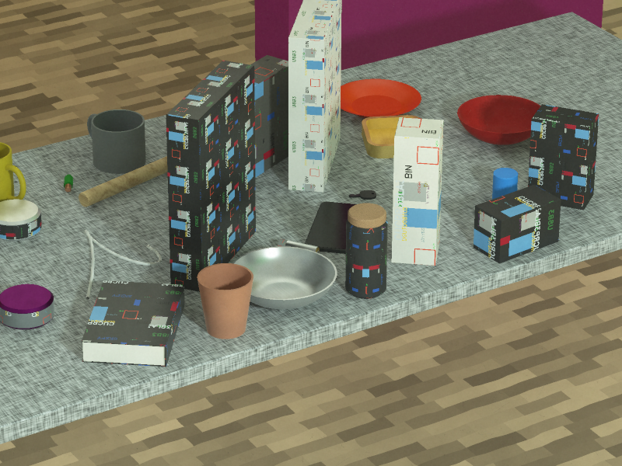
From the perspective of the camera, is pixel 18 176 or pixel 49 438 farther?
pixel 49 438

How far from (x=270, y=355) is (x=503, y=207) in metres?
0.47

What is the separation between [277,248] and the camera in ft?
12.25

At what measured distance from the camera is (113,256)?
3792 mm

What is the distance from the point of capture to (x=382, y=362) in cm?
481.0

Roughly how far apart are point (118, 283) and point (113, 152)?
0.44m

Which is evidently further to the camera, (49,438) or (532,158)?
(49,438)

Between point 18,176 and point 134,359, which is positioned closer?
point 134,359

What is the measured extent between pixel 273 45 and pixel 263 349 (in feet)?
4.98

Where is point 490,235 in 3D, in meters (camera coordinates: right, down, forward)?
(0.282, 0.004, 3.772)

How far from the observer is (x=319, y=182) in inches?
156.71

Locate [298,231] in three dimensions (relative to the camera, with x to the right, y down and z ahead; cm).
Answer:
(-1.9, -0.2, 386.7)

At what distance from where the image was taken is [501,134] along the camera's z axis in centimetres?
409.2

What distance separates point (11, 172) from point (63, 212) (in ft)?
0.35

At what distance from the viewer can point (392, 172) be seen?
4055mm

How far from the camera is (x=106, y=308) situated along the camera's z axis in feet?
11.74

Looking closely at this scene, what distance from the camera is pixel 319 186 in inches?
156.81
